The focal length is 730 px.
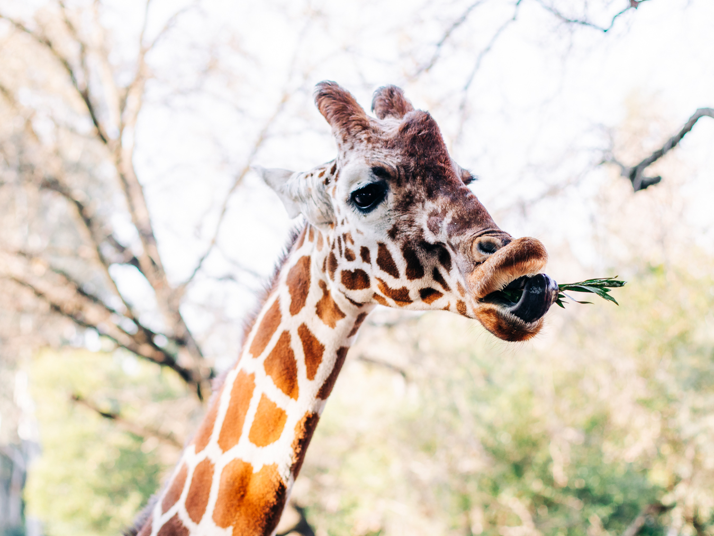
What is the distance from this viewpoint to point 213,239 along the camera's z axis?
8.87 m

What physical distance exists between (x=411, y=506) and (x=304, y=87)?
27.0 ft

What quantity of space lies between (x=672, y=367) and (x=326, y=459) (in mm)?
6661

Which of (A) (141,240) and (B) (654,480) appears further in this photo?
(B) (654,480)

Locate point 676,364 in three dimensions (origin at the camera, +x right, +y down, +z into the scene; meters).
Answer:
(4.90, 1.47, 11.40)

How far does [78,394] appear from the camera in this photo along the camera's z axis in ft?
28.0

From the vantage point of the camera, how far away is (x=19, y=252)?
8.45 meters

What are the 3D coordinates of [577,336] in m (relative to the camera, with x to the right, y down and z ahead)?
(2.93, 0.90, 9.88)

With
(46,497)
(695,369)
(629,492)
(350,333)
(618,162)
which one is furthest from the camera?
(46,497)

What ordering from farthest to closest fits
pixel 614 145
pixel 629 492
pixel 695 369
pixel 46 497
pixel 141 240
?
pixel 46 497 → pixel 629 492 → pixel 695 369 → pixel 141 240 → pixel 614 145

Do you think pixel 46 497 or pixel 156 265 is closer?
pixel 156 265

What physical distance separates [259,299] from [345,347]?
1.66 ft

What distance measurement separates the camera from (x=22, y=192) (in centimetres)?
876

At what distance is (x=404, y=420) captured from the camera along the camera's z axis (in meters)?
13.7

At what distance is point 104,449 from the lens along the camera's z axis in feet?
53.8

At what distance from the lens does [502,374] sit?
13.4 metres

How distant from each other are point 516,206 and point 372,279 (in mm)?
5162

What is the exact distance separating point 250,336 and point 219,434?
0.36 m

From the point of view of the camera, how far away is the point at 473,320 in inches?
84.9

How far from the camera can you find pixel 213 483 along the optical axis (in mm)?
2483

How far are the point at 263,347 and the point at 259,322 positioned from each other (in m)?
0.15

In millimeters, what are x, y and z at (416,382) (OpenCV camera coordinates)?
(804, 1548, 10049)

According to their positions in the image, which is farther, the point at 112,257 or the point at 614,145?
the point at 112,257
